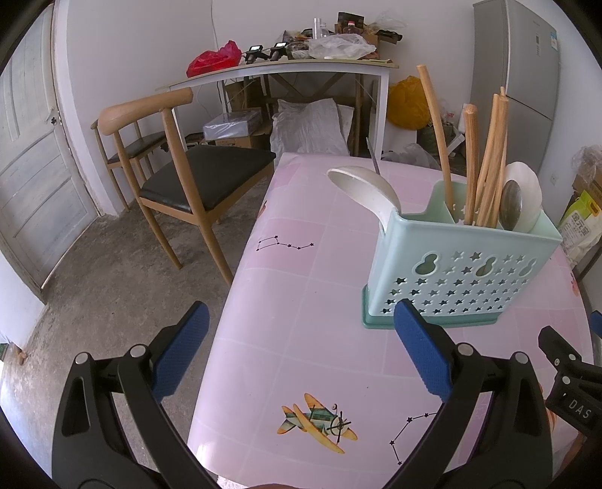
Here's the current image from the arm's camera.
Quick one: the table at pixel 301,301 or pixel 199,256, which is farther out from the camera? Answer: pixel 199,256
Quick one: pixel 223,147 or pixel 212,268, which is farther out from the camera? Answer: pixel 212,268
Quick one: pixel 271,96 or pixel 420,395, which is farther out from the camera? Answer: pixel 271,96
